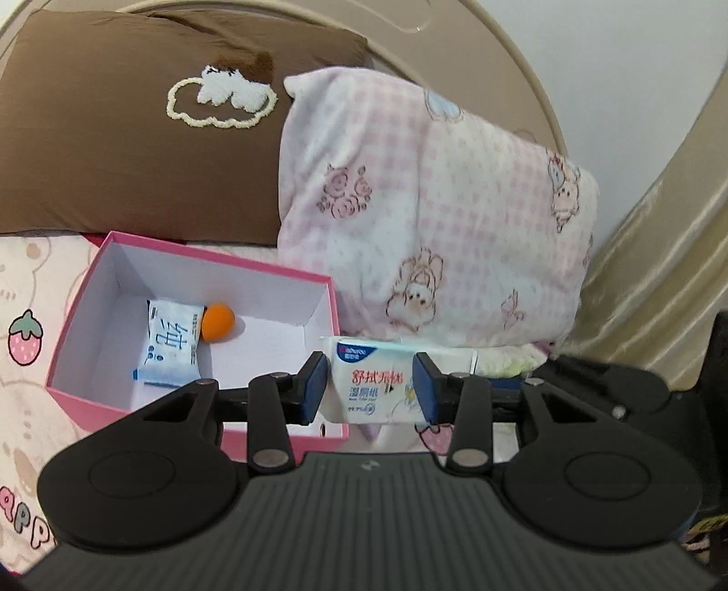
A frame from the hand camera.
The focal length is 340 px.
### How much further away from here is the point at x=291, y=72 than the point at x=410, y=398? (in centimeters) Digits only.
24.4

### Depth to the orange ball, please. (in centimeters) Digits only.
39.5

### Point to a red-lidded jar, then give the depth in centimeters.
Not in view.

